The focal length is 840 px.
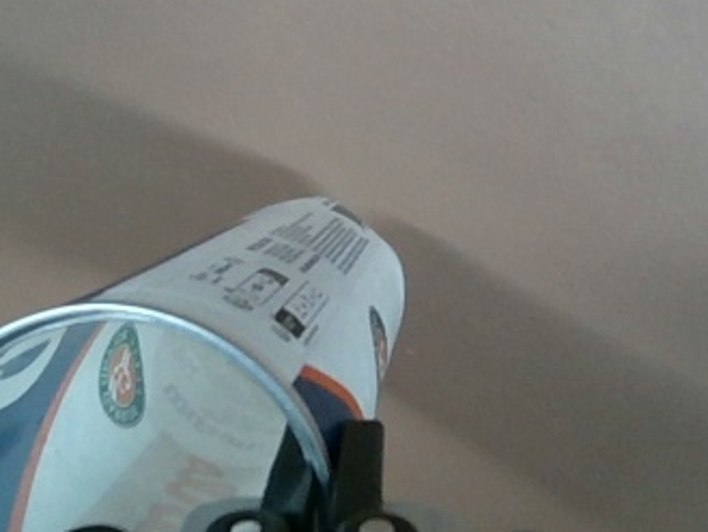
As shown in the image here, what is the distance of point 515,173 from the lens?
14.14 inches

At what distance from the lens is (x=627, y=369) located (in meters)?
0.381

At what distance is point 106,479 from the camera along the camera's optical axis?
200 mm

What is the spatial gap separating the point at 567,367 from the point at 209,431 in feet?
0.694

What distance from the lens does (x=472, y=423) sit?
1.296 ft

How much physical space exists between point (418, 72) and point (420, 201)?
56 millimetres

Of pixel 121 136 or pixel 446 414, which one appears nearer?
pixel 121 136

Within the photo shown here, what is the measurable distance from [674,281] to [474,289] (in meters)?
0.089

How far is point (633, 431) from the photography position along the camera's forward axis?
38.9 cm

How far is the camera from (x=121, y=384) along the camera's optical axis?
8.36 inches

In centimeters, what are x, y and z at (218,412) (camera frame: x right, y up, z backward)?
(-3.5, -3.7, -22.1)

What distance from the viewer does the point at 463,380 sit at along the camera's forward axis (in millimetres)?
389

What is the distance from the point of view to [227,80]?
359mm

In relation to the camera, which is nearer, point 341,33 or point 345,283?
point 345,283

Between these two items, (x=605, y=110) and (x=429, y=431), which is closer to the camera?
(x=605, y=110)

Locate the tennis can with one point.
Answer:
[196,382]

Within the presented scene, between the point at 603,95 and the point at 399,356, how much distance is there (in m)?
0.148

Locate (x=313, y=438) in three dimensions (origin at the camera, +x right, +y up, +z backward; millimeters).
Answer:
(-7, -29, -145)
